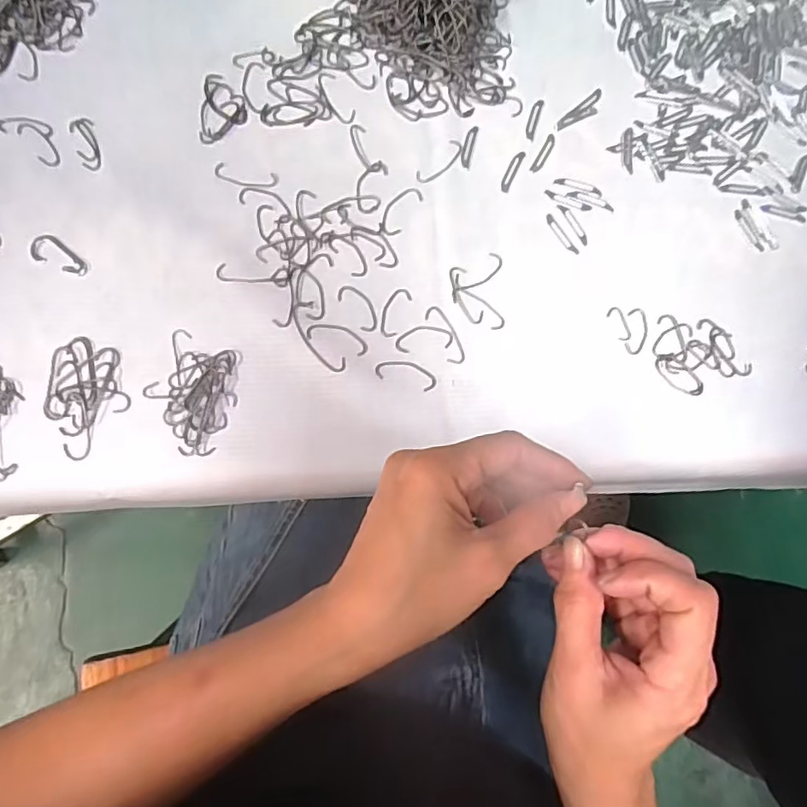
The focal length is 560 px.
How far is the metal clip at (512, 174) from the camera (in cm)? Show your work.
Opposite edges: (521, 151), (502, 191)
Real size ~ 3.1 cm
Size in the image = sqrt((521 - 502)**2 + (191 - 151)**2) = 44 px
Distance from the camera = focal length * real size / size in the image = 560 * 3.1 / 44 = 39.5 cm
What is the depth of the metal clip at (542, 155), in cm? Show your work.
Opposite edges: (554, 135), (533, 172)
Real size ~ 3.0 cm
Size in the image = sqrt((554 - 533)**2 + (172 - 135)**2) = 43 px
Distance from the camera = focal length * real size / size in the image = 560 * 3.0 / 43 = 39.1 cm
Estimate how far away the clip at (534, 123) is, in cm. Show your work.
Opposite edges: (540, 99), (528, 139)
Real size ~ 3.0 cm
Size in the image = sqrt((540 - 528)**2 + (139 - 99)**2) = 42 px
Distance from the camera = focal length * real size / size in the image = 560 * 3.0 / 42 = 40.0 cm
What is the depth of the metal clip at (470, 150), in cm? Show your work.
Opposite edges: (474, 126), (464, 168)
Real size ~ 3.0 cm
Size in the image = sqrt((474 - 464)**2 + (168 - 126)**2) = 43 px
Distance from the camera = focal length * real size / size in the image = 560 * 3.0 / 43 = 39.1 cm
